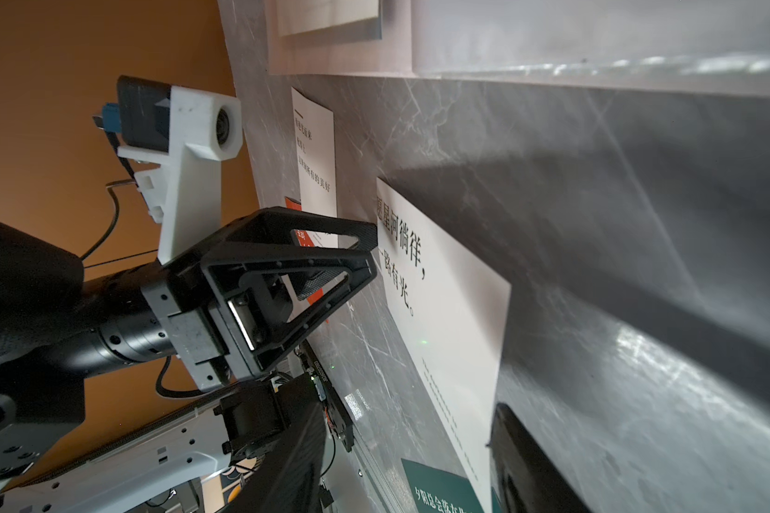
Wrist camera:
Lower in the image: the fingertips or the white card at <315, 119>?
the fingertips
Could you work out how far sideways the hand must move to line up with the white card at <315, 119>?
left: 7.8cm
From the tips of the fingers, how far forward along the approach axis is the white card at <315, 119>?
roughly 21.1cm
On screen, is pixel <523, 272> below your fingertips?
no
